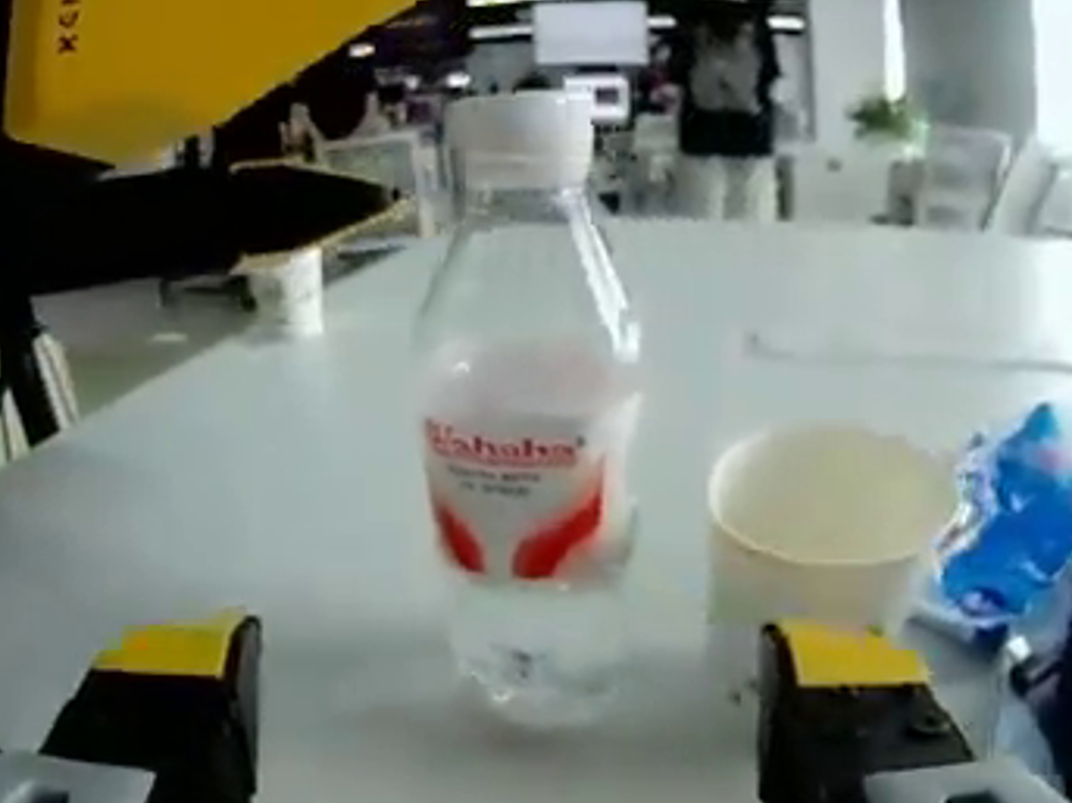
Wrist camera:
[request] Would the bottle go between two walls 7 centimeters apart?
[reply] yes
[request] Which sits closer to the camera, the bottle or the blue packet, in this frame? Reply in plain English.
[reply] Of the bottle and the blue packet, nearest the camera position is the bottle.
